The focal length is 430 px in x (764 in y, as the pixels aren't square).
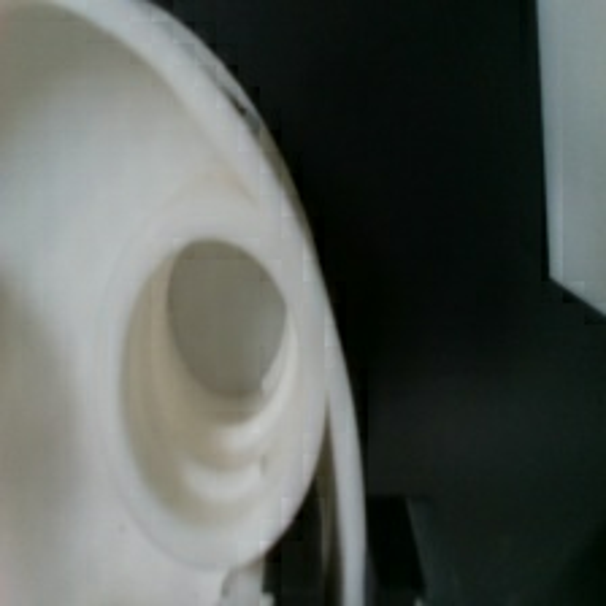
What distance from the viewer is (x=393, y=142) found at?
0.089m

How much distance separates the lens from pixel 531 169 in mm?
92

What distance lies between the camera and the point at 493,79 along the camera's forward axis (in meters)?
0.089

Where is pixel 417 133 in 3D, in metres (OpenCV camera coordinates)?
(0.023, -0.019, 0.089)

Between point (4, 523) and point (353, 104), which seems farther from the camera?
point (4, 523)

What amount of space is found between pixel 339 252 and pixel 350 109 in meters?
0.017

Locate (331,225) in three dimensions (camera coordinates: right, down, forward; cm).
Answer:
(0.5, -0.9, 9.0)

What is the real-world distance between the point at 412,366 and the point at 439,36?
40 mm

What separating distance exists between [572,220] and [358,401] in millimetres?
49

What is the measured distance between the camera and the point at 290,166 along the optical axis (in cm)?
8.8

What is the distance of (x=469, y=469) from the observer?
0.102 meters

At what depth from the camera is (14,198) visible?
0.098 m

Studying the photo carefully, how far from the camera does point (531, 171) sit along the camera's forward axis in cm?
9.2

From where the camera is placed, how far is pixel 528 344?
0.323 feet

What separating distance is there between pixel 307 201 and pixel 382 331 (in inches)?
0.93

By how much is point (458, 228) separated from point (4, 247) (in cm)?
10.4

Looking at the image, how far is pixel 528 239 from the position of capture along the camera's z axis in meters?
0.094

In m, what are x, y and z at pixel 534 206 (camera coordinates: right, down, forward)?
(0.049, -0.011, 0.093)

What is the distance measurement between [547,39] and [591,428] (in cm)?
5.4
